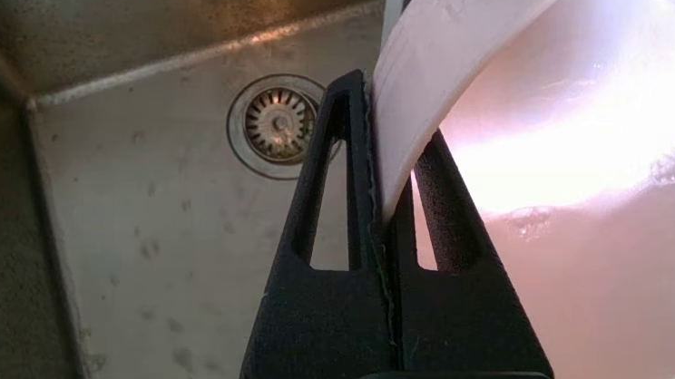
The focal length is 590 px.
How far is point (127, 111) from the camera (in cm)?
56.7
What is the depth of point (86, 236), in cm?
52.8
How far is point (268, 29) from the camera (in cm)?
59.3
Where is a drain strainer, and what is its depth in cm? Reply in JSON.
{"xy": [278, 101], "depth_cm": 58.2}
